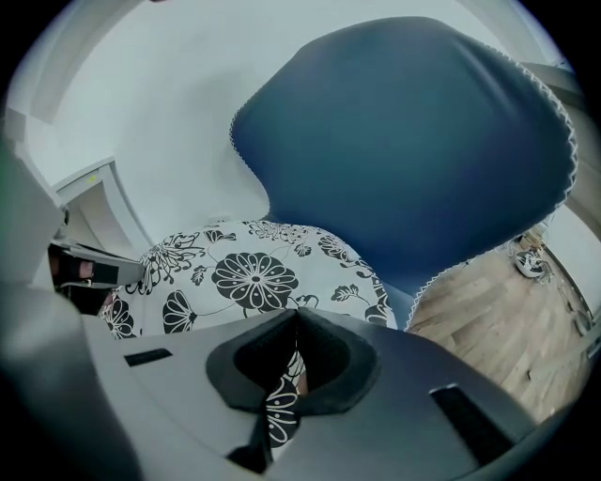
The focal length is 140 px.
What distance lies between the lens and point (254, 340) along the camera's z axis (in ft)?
0.202

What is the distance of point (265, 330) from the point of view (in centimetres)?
7.2

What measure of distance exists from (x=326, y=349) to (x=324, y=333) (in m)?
0.011

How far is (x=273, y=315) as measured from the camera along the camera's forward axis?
93mm

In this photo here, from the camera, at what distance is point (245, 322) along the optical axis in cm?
7.9

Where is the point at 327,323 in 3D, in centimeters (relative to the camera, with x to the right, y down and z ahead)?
(1.6, 5.2, 7.9)

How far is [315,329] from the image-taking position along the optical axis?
8.0 cm

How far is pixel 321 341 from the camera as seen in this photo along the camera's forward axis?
0.246 ft

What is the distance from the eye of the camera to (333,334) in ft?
0.221

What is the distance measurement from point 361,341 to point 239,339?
61 millimetres

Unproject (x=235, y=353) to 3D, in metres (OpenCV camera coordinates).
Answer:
(-0.029, 0.051, 0.049)

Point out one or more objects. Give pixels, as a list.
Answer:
- cushion [249, 277]

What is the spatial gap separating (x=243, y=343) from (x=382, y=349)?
66 millimetres

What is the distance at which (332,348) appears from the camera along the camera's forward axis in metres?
0.066
